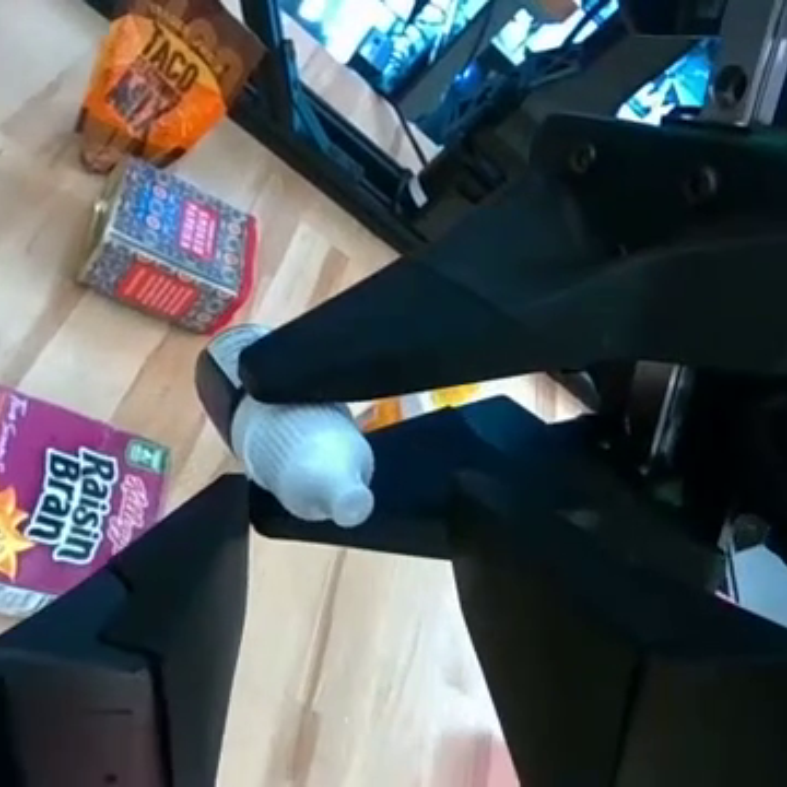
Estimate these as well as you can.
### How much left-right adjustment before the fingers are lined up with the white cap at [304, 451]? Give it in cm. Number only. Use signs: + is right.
-0.9

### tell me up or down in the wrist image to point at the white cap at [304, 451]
up

